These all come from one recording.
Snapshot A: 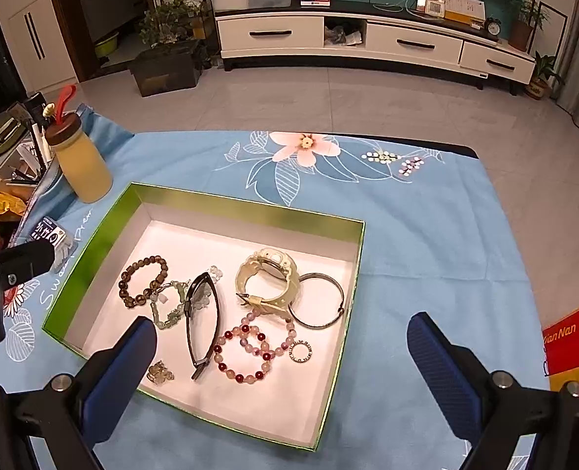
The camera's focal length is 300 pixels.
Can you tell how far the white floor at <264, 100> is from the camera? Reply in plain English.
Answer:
The picture puts the white floor at <264, 100> at a depth of 56.1 in.
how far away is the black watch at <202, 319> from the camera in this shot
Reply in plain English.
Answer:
The depth of the black watch at <202, 319> is 11.9 in.
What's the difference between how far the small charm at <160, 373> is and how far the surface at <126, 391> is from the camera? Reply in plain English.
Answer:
From the viewpoint, the small charm at <160, 373> is farther than the surface at <126, 391> by approximately 7.1 in.
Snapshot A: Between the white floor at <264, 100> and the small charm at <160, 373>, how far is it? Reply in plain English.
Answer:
The segment joining the small charm at <160, 373> and the white floor at <264, 100> has a length of 56.1 in.
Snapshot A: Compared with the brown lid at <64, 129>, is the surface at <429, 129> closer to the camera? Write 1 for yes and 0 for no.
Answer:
0
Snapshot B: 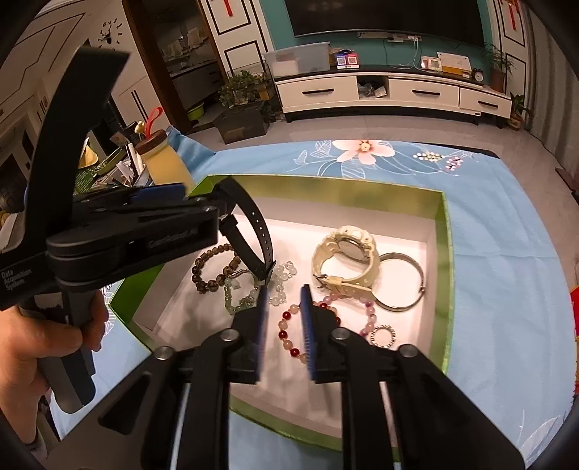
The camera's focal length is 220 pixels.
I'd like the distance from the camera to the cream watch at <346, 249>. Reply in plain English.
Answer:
The distance from the camera to the cream watch at <346, 249> is 8.4 in.
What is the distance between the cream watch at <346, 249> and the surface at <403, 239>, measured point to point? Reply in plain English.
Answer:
Measured in 3D, the distance from the cream watch at <346, 249> to the surface at <403, 239> is 2.8 in.
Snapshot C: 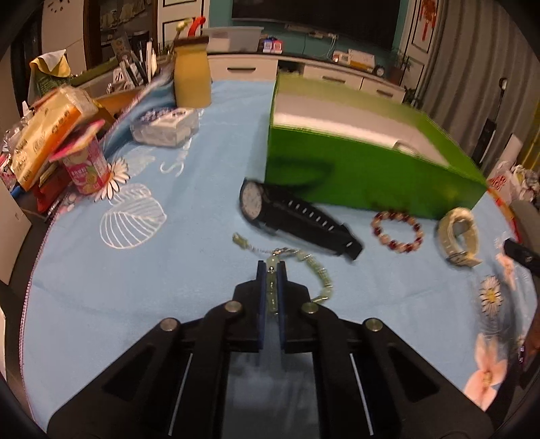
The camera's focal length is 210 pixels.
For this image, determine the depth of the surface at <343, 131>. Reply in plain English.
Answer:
The camera is separated from the surface at <343, 131> by 12.0 in.
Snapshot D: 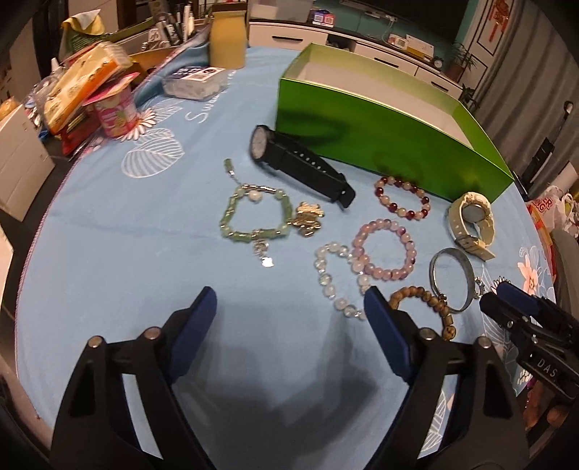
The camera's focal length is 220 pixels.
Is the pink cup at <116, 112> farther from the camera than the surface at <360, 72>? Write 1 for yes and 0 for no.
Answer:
0
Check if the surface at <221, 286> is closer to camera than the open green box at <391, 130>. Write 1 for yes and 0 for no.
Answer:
1
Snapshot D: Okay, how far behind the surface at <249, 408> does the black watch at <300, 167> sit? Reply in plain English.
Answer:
Along the viewing axis, the black watch at <300, 167> lies beyond the surface at <249, 408> by 2.9 in.
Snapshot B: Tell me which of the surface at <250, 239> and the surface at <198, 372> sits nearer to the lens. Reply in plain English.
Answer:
Between the surface at <198, 372> and the surface at <250, 239>, the nearer to the camera turns out to be the surface at <198, 372>.
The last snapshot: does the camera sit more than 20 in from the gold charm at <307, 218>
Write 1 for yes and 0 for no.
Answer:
0
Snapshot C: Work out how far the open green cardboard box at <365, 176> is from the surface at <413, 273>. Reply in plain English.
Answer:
Measured in 3D, the distance from the open green cardboard box at <365, 176> to the surface at <413, 273> is 3.9 in.
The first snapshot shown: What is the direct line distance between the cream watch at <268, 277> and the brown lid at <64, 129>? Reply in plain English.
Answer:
Going straight from the cream watch at <268, 277> to the brown lid at <64, 129> covers 13.7 in.
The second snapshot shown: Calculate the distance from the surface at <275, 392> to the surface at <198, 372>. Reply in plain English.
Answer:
Measured in 3D, the distance from the surface at <275, 392> to the surface at <198, 372> is 5.3 in.
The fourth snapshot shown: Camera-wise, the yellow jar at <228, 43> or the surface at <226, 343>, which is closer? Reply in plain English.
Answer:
The yellow jar at <228, 43> and the surface at <226, 343> differ in depth, and the closer of them is the surface at <226, 343>.
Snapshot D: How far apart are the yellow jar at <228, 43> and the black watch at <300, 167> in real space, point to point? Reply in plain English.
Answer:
A string stretched from the yellow jar at <228, 43> to the black watch at <300, 167> would measure 12.3 in.
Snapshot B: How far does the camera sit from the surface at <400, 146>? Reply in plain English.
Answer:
In camera coordinates, the surface at <400, 146> has a depth of 13.3 in.
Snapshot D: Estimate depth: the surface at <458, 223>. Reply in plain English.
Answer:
From the lens, the surface at <458, 223> is about 6.9 in away.
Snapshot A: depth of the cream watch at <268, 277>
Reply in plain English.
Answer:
The camera is separated from the cream watch at <268, 277> by 13.0 in.
